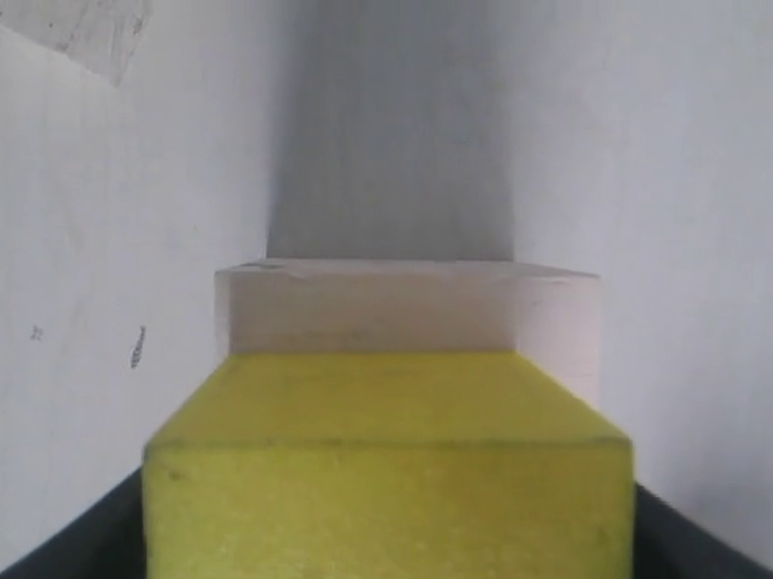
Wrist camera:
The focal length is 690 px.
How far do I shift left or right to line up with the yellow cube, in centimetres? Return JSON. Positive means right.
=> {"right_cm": -0.2}
